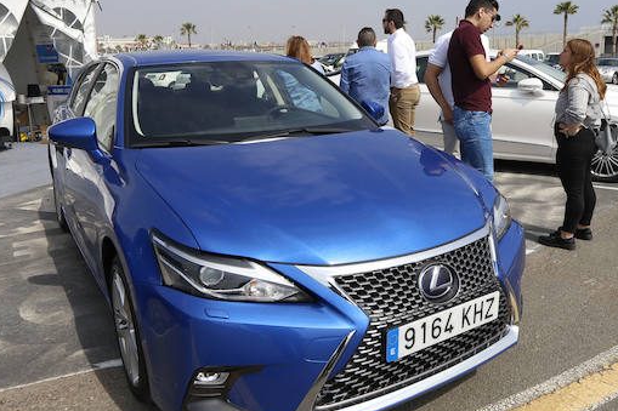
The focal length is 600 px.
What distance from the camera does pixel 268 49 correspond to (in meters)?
42.7

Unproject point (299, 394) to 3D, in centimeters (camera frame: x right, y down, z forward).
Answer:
(-3, 62, 205)

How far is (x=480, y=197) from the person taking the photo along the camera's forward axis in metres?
2.56

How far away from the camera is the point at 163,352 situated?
7.17 ft

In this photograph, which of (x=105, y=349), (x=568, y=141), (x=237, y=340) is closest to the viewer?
(x=237, y=340)

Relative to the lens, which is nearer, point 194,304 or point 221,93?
point 194,304

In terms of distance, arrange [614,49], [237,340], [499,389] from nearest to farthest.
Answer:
[237,340] < [499,389] < [614,49]

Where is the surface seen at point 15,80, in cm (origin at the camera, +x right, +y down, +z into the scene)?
(-560, -241, 1170)

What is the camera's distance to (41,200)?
21.2 feet

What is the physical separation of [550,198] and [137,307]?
15.5ft

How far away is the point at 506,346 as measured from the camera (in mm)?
2440

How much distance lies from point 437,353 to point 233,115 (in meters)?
1.65

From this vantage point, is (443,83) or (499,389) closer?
(499,389)

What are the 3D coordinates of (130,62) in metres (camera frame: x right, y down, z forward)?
(-1.04, -0.84, 3.54)

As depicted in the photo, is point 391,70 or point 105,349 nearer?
point 105,349

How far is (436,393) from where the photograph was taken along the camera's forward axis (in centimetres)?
264

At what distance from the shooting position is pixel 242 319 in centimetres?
201

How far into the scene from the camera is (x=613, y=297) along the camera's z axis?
11.7ft

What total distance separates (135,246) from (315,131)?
3.89 ft

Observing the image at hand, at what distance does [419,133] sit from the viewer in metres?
7.66

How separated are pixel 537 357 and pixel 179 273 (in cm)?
181

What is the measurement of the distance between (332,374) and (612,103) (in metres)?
5.71

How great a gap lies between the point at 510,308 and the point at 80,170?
2.41m
